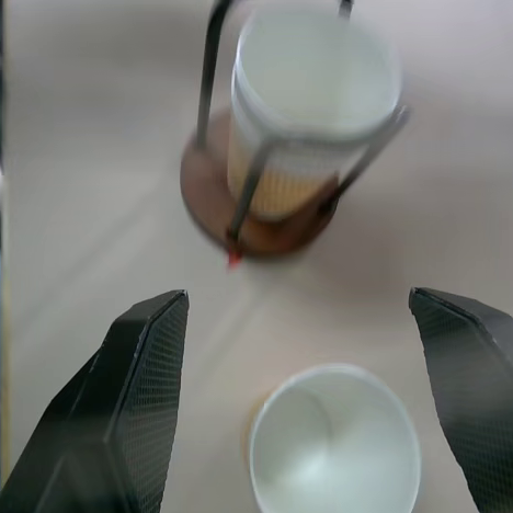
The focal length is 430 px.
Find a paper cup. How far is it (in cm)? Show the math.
Position in the image: (297, 43)
Endpoints: (233, 111), (385, 118)
Span in pixels = √((385 - 233)² + (118 - 111)²) = 152 px
True span ≈ 6.5 cm
Depth = focal length · true span / span in pixels = 430 · 6.5 / 152 = 18.4 cm
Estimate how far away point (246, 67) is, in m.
0.179
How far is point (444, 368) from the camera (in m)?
0.087
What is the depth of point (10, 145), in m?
0.258
